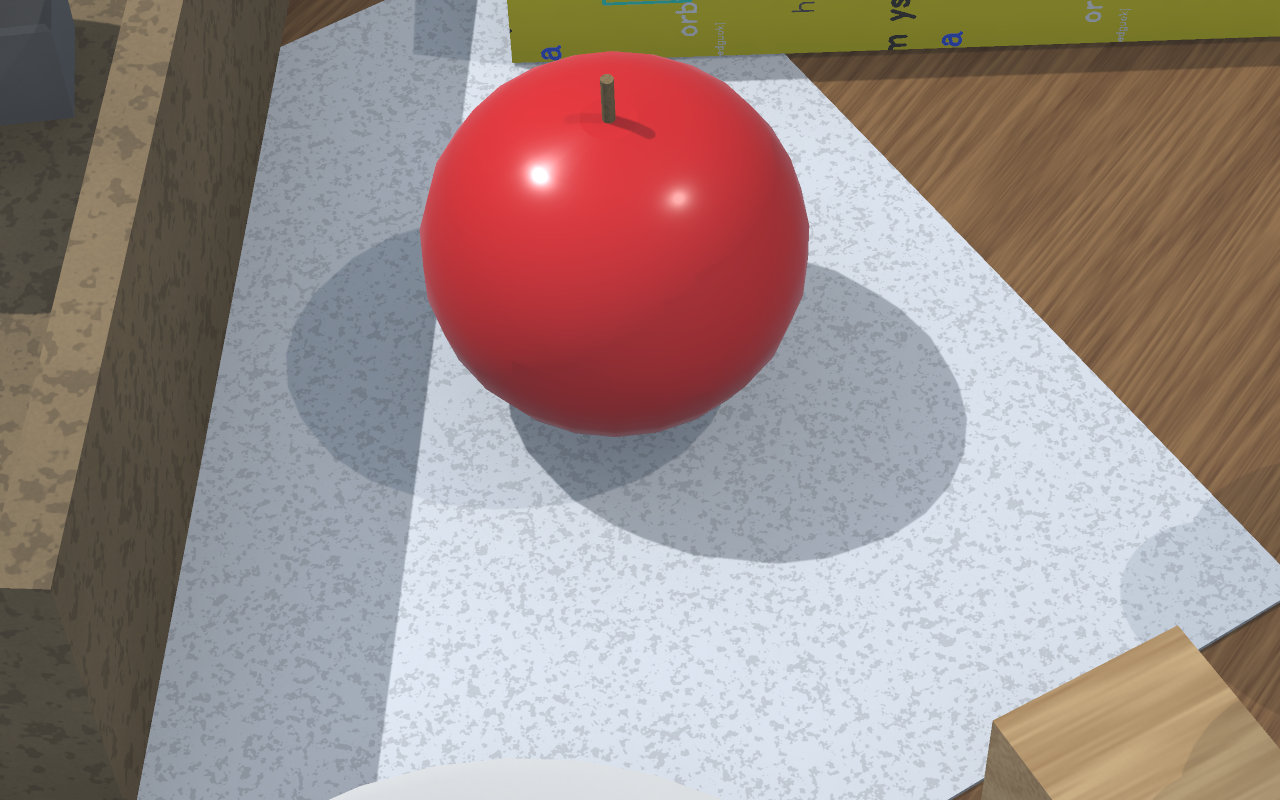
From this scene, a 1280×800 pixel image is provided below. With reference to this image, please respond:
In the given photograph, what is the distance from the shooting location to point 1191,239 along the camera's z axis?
570mm

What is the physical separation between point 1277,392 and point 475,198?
167mm

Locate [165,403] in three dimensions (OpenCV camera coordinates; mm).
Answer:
(-88, 1, 506)

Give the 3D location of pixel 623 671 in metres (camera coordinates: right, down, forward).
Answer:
(-0.003, 0.050, 0.506)

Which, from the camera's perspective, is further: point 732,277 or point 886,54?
point 886,54

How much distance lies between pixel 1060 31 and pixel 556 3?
0.366 feet

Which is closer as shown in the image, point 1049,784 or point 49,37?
point 1049,784

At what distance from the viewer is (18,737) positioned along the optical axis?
18.35 inches

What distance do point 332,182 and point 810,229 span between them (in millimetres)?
103

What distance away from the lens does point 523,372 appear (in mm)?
504

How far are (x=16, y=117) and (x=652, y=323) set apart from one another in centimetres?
17.5

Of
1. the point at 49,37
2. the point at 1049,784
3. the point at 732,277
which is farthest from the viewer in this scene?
the point at 49,37

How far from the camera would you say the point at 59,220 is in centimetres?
57.6

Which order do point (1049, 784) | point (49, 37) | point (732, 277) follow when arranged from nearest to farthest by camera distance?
point (1049, 784), point (732, 277), point (49, 37)

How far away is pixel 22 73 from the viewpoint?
22.86 inches

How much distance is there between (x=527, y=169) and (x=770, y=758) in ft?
0.379

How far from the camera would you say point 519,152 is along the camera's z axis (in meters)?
0.498

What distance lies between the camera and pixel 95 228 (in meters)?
0.477

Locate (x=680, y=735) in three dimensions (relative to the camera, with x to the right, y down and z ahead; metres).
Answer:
(0.007, 0.061, 0.497)

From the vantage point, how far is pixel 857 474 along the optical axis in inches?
20.97

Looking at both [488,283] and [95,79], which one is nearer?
[488,283]

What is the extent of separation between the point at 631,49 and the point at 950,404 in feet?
0.384

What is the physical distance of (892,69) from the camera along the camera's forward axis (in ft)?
1.977
